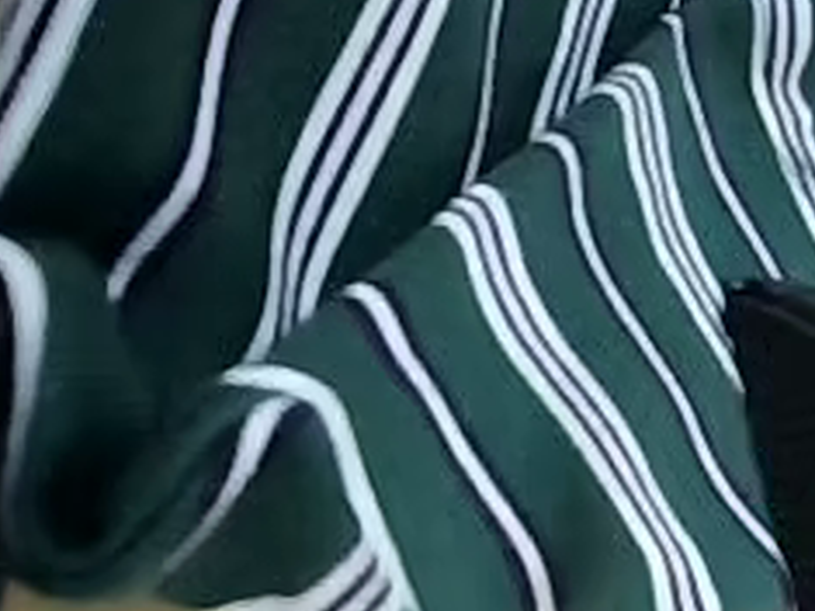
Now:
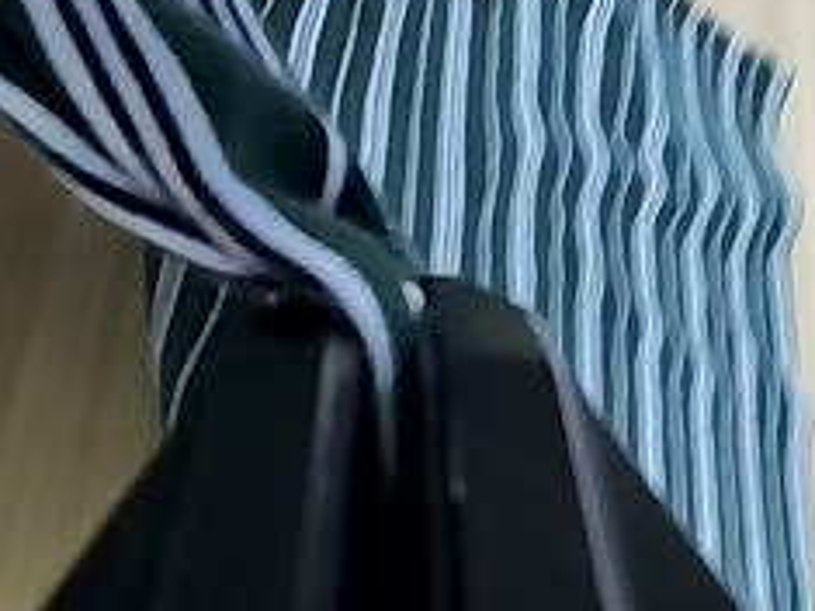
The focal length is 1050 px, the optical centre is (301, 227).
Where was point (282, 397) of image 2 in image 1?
on the gripper
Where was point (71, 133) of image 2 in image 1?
moved
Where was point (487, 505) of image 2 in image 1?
on the gripper
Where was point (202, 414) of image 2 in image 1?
on the gripper
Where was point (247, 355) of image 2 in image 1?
on the gripper
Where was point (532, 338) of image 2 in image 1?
on the gripper
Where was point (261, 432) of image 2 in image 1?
on the gripper
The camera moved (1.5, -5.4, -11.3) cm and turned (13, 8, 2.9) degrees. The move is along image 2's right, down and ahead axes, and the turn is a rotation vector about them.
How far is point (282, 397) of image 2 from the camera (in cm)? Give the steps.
Same point in image 1: it moves with the camera, so can't triangulate
Estimated depth ≈ 7.3 cm
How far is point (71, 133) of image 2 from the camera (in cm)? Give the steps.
Same point in image 1: it moved, so can't triangulate
Estimated depth ≈ 9.0 cm
